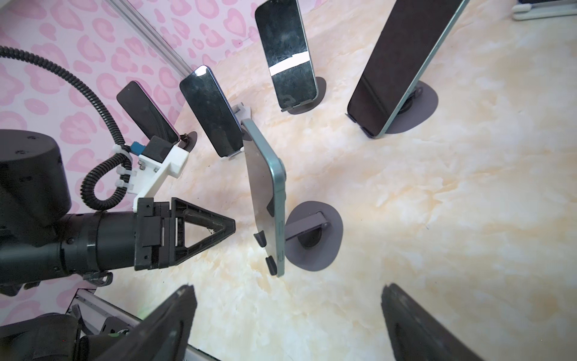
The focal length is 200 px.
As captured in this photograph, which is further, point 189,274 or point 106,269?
point 189,274

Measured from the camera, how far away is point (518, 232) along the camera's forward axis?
6.66 inches

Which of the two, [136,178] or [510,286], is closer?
[510,286]

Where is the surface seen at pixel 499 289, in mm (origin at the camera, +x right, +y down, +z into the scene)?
(170, 81, 161)

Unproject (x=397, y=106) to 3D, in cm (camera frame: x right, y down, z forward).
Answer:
(12.2, -7.8, 22.4)

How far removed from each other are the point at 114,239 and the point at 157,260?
4.5cm

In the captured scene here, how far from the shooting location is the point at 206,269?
32.8cm

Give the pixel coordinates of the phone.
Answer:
[265, 193]

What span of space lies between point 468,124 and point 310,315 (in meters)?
0.263

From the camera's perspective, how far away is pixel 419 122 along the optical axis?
0.253m

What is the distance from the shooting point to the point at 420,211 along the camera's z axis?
0.212 metres

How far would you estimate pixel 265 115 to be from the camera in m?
0.426

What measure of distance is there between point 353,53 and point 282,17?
14.8 centimetres

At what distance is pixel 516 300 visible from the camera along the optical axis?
154 millimetres

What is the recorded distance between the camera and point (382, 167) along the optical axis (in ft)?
0.826

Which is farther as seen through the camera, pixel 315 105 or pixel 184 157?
pixel 315 105

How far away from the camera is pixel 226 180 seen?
39.9cm

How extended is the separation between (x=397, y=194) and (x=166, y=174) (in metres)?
0.283
